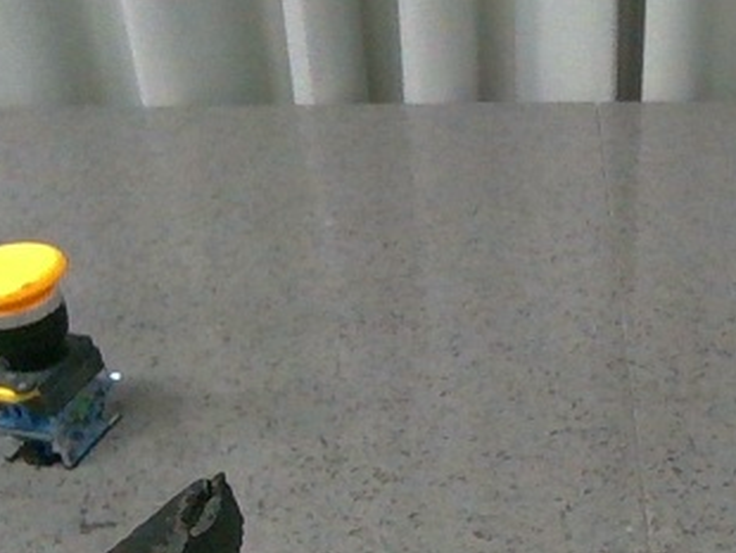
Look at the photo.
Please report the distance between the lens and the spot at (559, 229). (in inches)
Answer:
19.8 inches.
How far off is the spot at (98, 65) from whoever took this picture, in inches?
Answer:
30.6 inches.
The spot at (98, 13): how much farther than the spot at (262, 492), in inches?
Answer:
16.1 inches.
